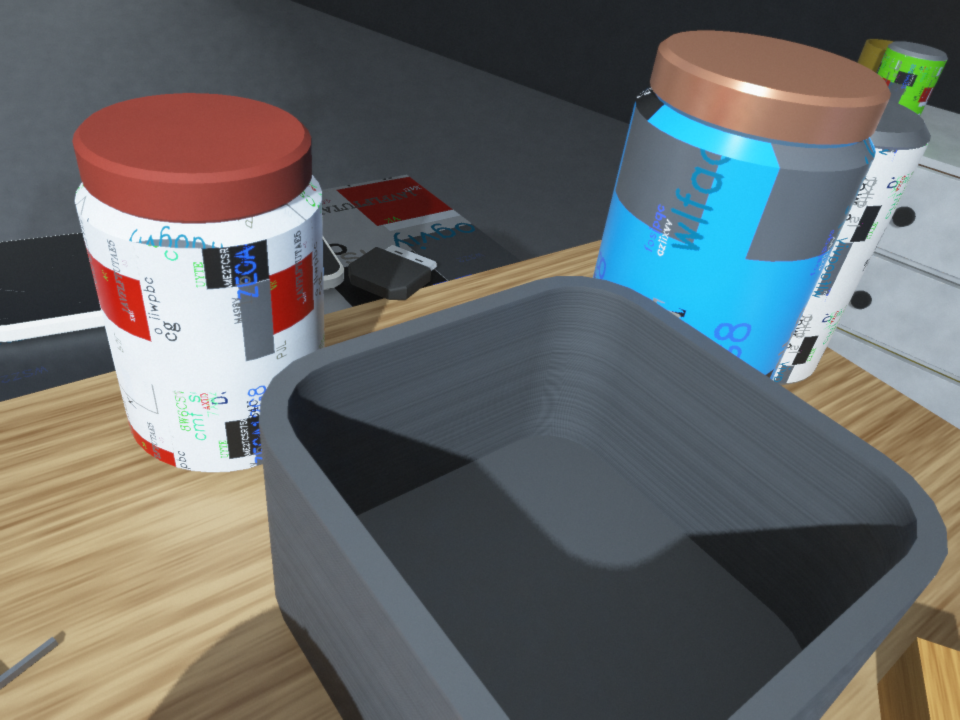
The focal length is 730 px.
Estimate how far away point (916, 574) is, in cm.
16.8
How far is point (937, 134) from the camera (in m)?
1.04
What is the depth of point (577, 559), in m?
0.25
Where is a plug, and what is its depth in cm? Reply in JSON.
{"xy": [391, 272], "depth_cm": 36.8}
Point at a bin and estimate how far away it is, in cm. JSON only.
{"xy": [578, 520], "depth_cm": 26.1}
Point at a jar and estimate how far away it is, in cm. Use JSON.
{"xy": [201, 264], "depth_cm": 20.6}
